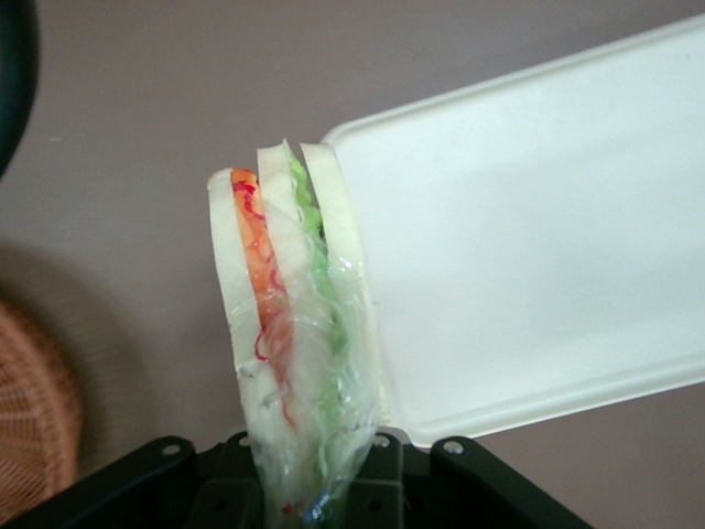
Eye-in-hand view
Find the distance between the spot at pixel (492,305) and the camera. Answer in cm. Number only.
33.7
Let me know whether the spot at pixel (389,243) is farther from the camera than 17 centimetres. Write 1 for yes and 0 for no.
1
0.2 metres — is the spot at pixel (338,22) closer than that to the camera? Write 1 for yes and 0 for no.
0
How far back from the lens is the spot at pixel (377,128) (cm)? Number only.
32.0
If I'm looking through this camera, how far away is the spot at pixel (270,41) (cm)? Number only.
31.6
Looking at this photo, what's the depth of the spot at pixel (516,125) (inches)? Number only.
12.5
